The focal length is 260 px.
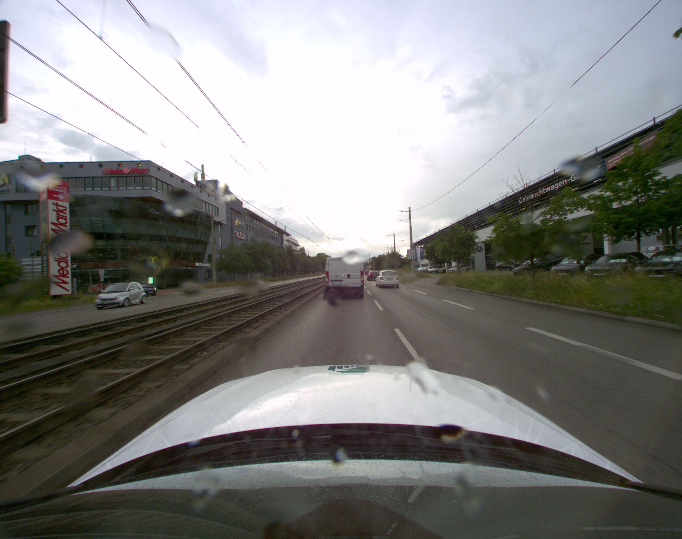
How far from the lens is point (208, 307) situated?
40.4 ft

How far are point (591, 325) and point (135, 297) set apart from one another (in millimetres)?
22426

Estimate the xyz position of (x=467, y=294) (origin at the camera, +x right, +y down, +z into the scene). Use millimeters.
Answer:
(6976, 1501, 14655)

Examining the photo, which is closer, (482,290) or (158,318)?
(158,318)

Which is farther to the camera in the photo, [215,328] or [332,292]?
[332,292]

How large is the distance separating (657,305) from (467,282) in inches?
454

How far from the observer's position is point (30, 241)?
42.0 meters

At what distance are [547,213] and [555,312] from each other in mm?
6409

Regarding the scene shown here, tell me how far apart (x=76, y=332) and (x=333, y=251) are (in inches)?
364

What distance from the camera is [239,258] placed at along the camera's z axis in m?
48.9

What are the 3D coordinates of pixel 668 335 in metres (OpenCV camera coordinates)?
(6.90, 1.43, 5.46)

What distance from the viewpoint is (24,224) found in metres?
42.0

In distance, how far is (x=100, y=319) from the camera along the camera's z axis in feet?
32.1

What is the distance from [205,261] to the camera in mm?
58428

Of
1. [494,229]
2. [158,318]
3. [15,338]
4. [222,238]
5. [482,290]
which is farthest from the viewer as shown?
[222,238]

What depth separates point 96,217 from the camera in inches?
1605

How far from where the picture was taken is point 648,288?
26.0 feet

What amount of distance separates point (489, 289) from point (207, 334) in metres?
14.7

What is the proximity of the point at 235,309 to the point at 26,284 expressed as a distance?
26927 mm

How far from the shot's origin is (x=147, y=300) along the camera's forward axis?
17.9 meters

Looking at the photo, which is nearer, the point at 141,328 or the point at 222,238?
the point at 141,328

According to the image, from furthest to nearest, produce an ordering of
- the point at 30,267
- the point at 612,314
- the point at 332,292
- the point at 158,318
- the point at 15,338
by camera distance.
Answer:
the point at 30,267 > the point at 332,292 > the point at 158,318 > the point at 612,314 > the point at 15,338

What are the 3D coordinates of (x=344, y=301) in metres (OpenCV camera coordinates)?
(-0.05, 1.60, 12.48)
